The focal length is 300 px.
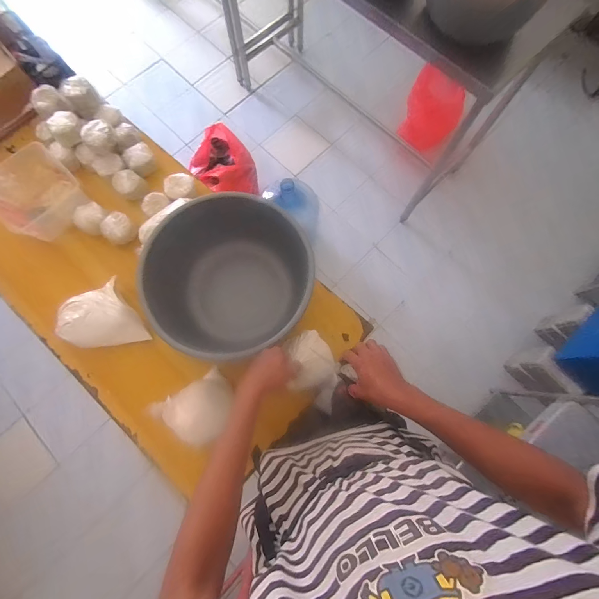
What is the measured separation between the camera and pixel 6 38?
3.005 ft

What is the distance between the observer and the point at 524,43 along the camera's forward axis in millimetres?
1093

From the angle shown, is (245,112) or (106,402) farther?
(245,112)

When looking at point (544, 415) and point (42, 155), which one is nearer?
point (42, 155)

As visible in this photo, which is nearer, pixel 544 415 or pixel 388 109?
pixel 544 415

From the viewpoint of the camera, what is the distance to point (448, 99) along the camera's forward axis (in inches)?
55.79

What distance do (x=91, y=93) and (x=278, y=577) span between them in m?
1.18

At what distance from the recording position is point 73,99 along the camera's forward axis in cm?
86.2

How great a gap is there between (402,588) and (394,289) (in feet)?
4.81

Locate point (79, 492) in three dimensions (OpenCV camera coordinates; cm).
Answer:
(-104.1, 91.0, 143.6)

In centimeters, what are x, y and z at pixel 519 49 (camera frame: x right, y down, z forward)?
(80.2, -91.1, 110.5)

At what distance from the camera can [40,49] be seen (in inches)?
36.38

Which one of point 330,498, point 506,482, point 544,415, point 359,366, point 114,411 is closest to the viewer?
point 330,498

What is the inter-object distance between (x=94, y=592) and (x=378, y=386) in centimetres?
184.5

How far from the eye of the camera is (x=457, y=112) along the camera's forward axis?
4.673 feet

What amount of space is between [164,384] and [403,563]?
2.170 feet

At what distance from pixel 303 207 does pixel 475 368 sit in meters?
1.13

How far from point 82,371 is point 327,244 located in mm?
1160

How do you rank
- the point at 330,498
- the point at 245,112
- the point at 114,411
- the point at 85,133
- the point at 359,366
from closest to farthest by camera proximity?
the point at 330,498 → the point at 359,366 → the point at 114,411 → the point at 85,133 → the point at 245,112

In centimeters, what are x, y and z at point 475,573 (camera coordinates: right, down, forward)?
(13.1, 20.3, 22.6)

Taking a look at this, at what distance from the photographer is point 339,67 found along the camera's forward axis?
2.07m

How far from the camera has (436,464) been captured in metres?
0.40

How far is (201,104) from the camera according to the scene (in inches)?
77.49
